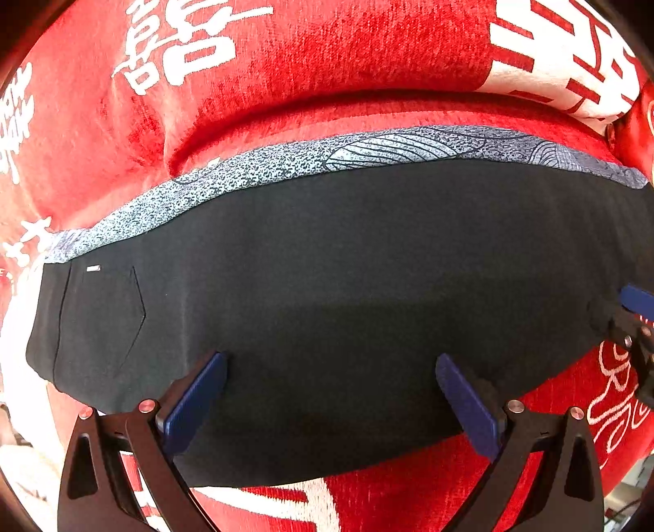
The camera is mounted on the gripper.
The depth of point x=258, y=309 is 0.143 m.
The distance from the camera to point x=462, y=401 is 0.082 m.
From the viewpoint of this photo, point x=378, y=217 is 0.154 m away.
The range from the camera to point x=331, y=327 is 0.135 m.
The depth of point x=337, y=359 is 0.128 m.
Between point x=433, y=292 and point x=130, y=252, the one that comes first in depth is point x=433, y=292.
